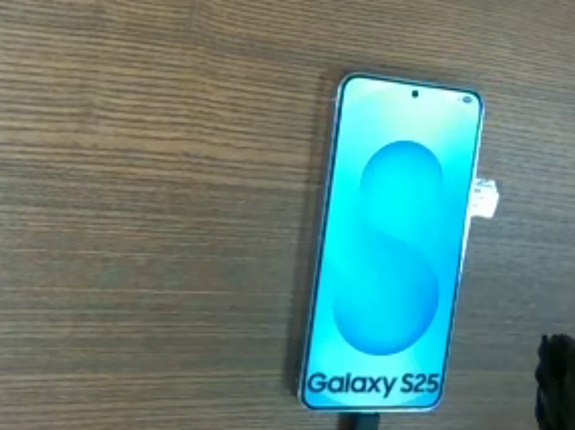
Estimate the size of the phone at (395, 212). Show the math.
Physical size ~ 14.4 cm
Opposite edges: (370, 410), (413, 83)
Apparent size = sqrt((413 - 370)**2 + (410 - 83)**2) = 330 px
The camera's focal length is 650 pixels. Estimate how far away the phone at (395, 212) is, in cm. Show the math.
Distance from the camera = focal length * physical size / apparent size = 650 * 14.4 / 330 = 28.4 cm
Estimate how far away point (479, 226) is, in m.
0.30
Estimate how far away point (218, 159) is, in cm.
26.8
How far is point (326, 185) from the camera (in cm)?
27.8
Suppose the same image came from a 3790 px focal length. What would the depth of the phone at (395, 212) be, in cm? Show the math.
Distance from the camera = focal length * physical size / apparent size = 3790 * 14.4 / 330 = 165.4 cm
